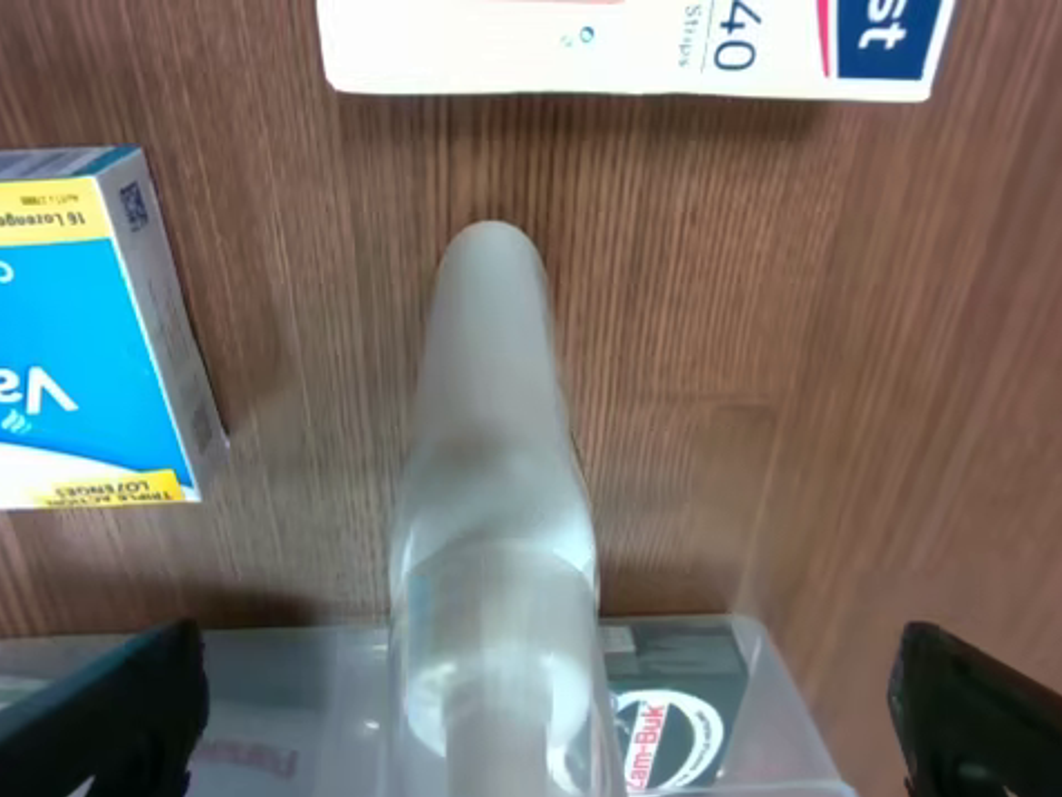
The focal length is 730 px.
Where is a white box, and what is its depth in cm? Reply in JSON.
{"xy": [632, 45], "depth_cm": 12.2}
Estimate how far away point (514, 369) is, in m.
0.122
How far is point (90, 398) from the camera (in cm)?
15.9
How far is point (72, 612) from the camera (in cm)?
23.1
